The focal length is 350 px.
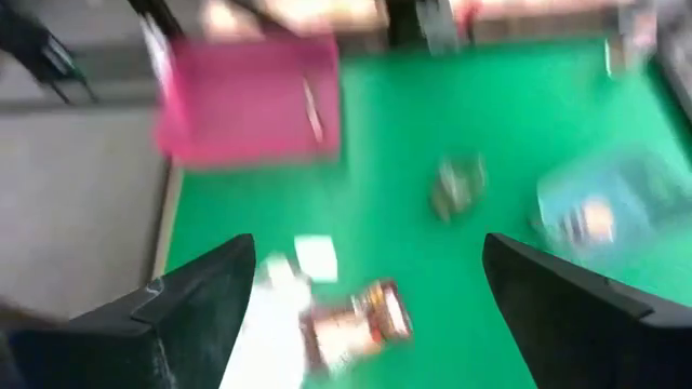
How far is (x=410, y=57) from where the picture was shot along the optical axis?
0.569 meters

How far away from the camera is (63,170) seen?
152.2 cm

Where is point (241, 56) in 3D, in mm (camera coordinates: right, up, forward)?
(-160, 212, 551)

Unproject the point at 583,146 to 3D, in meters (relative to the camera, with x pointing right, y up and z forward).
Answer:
(0.328, 0.062, 0.477)

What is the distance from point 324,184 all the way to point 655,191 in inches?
15.83

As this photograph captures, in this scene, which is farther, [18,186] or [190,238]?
[18,186]

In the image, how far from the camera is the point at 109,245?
134.8 centimetres

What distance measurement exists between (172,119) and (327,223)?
0.886 feet

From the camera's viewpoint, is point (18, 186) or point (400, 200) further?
point (18, 186)

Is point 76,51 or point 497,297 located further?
point 76,51

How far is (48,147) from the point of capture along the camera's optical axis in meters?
1.582

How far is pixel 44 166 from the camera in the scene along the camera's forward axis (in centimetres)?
153.8

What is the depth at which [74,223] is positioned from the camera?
140.6cm

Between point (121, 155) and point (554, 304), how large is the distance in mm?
1775

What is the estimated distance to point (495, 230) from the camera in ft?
1.451

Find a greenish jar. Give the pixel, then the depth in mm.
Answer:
(454, 189), 370 mm

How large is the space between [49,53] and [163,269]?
426mm

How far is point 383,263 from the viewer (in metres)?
0.439
